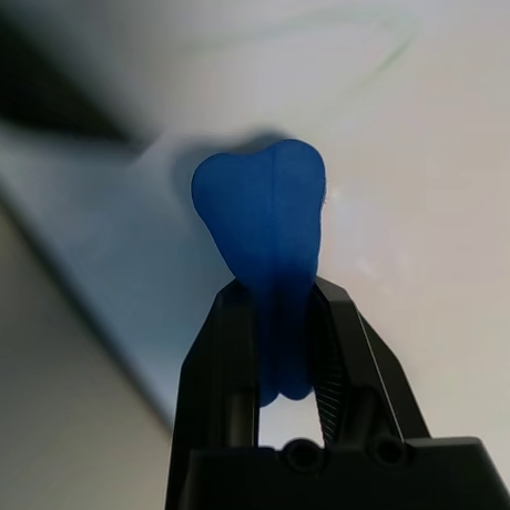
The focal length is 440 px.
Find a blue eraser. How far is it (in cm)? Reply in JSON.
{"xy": [258, 200], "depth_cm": 11.6}
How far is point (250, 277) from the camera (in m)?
0.120
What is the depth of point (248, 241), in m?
0.117
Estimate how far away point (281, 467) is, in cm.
6.3
